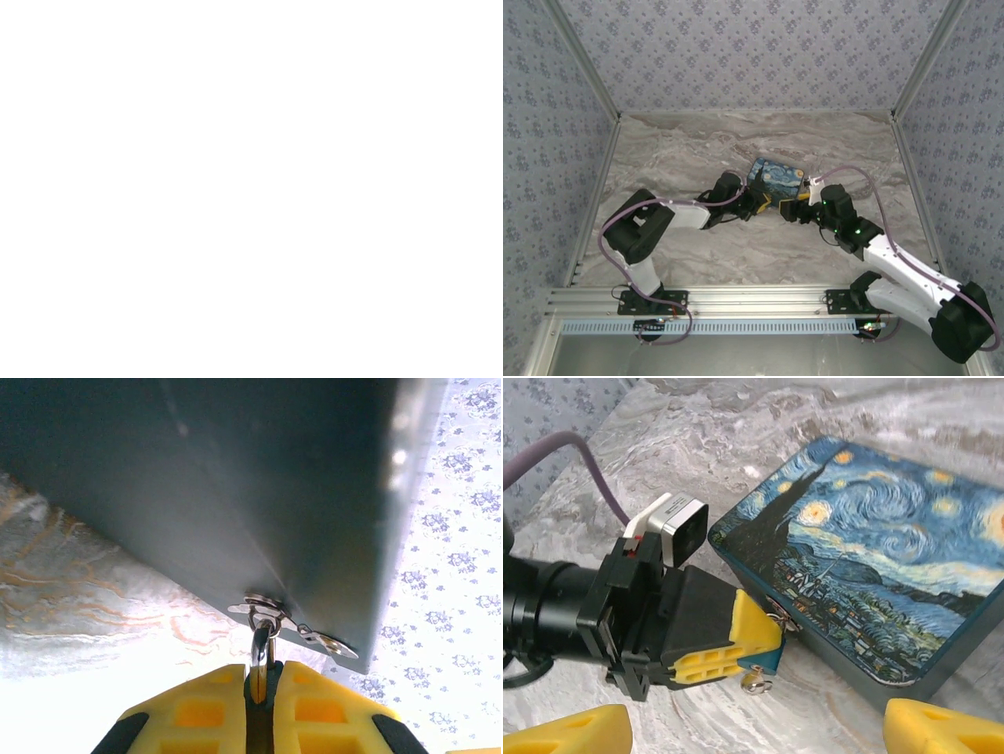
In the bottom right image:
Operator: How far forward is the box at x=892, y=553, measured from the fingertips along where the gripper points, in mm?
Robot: The box at x=892, y=553 is 114 millimetres ahead.
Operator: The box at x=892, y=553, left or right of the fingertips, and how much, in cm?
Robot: Probably 7.9 centimetres to the right.
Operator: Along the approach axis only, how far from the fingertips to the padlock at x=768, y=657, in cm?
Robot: The padlock at x=768, y=657: 10.1 centimetres.
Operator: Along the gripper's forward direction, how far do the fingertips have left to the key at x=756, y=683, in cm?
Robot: Still 12.1 centimetres.
